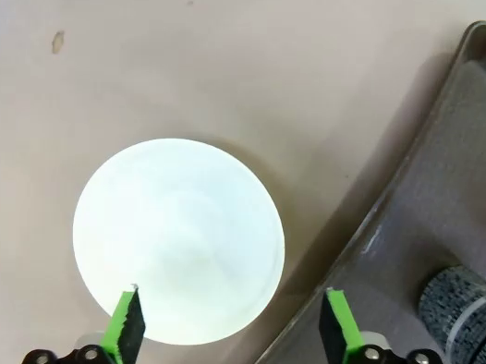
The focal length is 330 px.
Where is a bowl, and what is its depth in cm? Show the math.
Position in the image: (179, 240)
Edges: (86, 184), (271, 297)
Apparent span = sqrt((271 - 86)^2 + (297 - 184)^2) = 217 px
Actual span: about 11.0 cm
Distance = focal length * actual span / apparent span = 330 * 11.0 / 217 = 16.7 cm
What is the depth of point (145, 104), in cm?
20.2
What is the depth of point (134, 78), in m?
0.20
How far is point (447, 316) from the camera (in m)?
0.16
